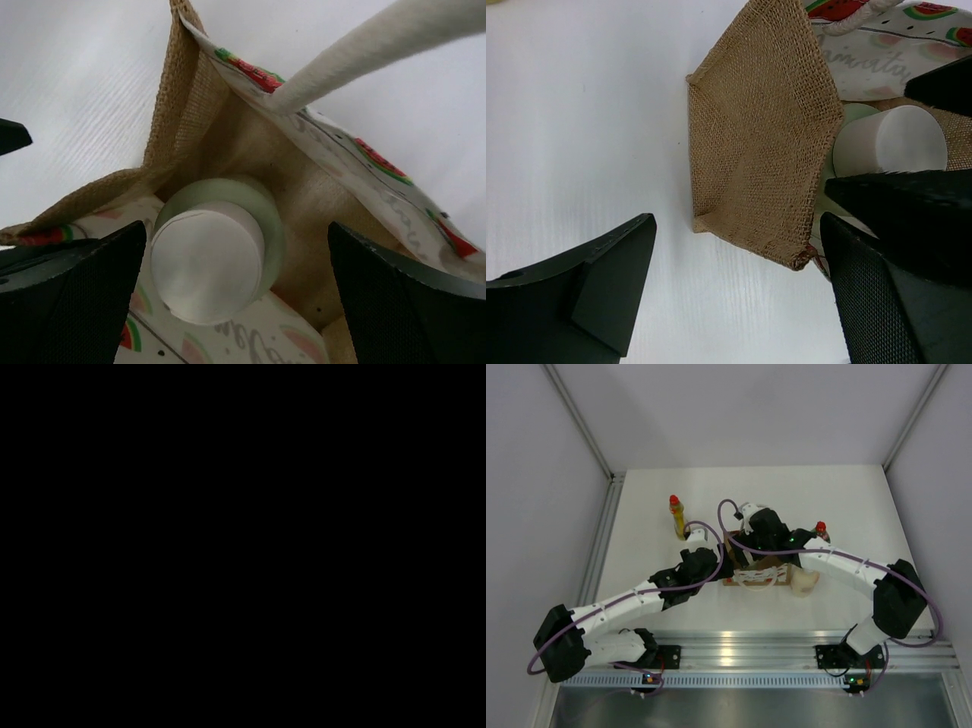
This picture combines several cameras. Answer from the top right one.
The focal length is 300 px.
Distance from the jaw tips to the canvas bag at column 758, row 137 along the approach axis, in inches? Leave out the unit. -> 2.7
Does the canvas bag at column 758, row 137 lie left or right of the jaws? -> right
